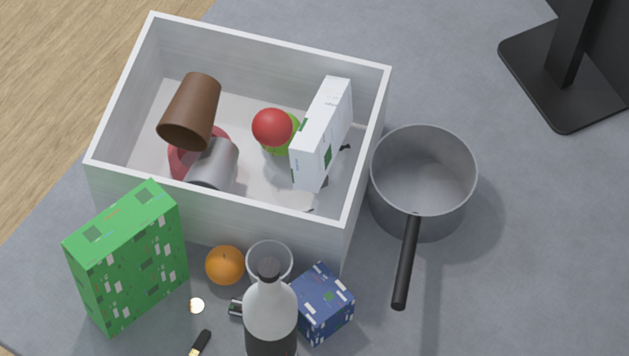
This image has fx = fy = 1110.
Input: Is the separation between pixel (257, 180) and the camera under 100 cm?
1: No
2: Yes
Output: 1
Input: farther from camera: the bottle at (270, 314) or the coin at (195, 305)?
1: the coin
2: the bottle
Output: 1
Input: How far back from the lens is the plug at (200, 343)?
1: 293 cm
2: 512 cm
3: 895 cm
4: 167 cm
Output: 4
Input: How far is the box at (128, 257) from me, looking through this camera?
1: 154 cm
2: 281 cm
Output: 1
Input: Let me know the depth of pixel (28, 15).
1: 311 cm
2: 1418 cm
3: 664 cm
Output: 1
